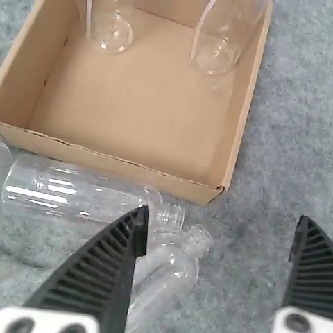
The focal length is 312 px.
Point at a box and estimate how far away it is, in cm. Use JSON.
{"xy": [93, 156], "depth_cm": 20.0}
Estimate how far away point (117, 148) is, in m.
0.24
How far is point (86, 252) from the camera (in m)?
0.10
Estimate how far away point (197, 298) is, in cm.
21.6
